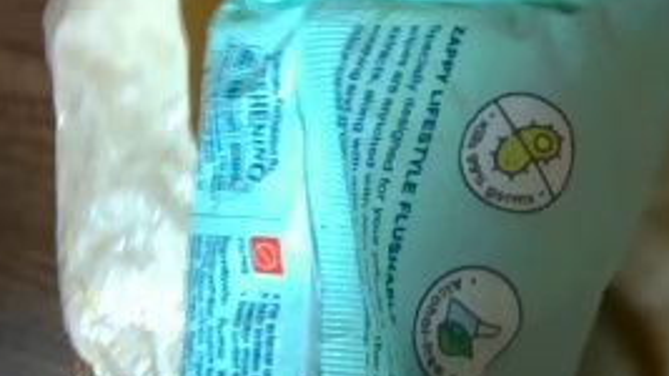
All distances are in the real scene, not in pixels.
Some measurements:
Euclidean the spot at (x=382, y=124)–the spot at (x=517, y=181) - 15 mm
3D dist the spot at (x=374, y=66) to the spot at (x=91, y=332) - 99 mm
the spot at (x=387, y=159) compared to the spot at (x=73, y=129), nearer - the spot at (x=387, y=159)
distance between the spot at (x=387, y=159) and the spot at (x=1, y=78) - 156 mm
